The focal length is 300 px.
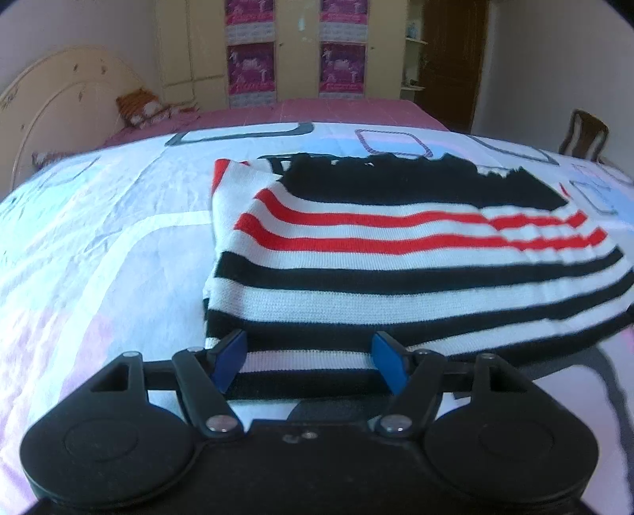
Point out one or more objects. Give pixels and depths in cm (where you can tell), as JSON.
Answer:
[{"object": "chair", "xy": [587, 133]}, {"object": "cream headboard", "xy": [56, 103]}, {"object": "patterned bedsheet", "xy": [99, 254], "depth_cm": 22.2}]

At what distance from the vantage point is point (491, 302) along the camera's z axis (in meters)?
0.17

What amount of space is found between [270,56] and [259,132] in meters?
2.19

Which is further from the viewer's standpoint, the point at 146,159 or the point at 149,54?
the point at 149,54

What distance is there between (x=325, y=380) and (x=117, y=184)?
0.35 meters

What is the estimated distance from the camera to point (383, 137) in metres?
0.44

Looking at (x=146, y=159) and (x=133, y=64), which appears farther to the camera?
(x=133, y=64)

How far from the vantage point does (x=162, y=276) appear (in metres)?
0.21

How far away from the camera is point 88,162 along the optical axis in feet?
1.25

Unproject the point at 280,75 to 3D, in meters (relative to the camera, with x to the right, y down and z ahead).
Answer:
(-0.259, -1.632, 2.109)

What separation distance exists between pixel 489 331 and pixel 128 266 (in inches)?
10.83

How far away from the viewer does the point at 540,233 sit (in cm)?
23.2

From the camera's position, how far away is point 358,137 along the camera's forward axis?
43.3cm

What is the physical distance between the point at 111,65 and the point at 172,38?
2.939 ft

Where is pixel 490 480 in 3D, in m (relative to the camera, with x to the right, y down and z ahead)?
(0.036, 0.042, 0.039)

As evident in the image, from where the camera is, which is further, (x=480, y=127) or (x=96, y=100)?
(x=480, y=127)

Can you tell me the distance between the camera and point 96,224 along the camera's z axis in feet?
0.82

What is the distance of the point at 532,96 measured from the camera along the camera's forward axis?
6.120ft
